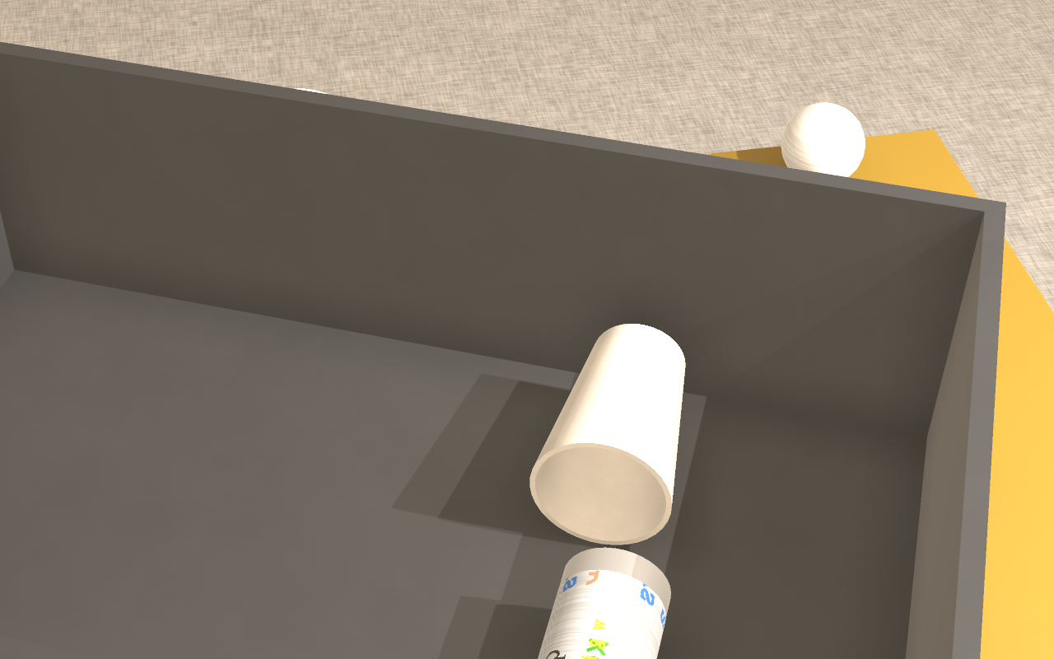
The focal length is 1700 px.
Input: Depth reading at the point at x=528, y=217?
a) 187.9 centimeters
b) 95.9 centimeters
c) 49.0 centimeters
d) 368.0 centimeters
Output: b
Input: What distance is there between the cup at x=623, y=420 and the point at x=452, y=336?
a) 17.5 centimeters
b) 7.3 centimeters
c) 11.3 centimeters
Output: a
Input: From where this photo was taken, how far away is the point at x=334, y=297?
a) 103.7 centimeters
b) 151.0 centimeters
Output: a
Input: Depth-wise, how much farther is the ball at x=823, y=140 than the point at x=423, y=479?
a) 17.7 centimeters
b) 11.8 centimeters
Output: a
Input: Tell me the distance from the viewpoint to the point at x=333, y=578.
a) 57.4 centimeters
b) 90.7 centimeters
Output: b
Input: Which is closer to where the photo was taken from, the point at x=452, y=336 or the cup at x=623, y=420?
a) the cup at x=623, y=420
b) the point at x=452, y=336
Output: a
